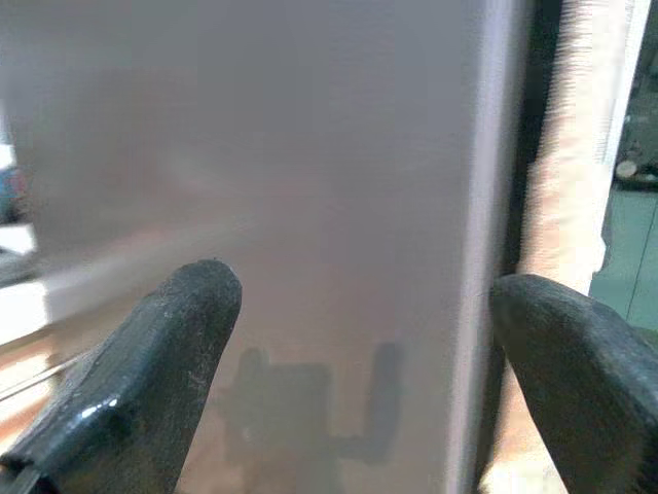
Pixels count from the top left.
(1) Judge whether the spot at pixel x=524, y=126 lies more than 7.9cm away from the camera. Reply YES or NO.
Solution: YES.
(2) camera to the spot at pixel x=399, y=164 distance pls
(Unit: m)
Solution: 0.184
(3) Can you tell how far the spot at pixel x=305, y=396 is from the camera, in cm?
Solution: 25.8
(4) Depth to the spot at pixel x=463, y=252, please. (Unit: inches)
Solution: 7.3
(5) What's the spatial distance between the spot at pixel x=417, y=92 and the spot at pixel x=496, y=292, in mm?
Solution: 103
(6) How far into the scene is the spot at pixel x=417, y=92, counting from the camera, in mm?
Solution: 171
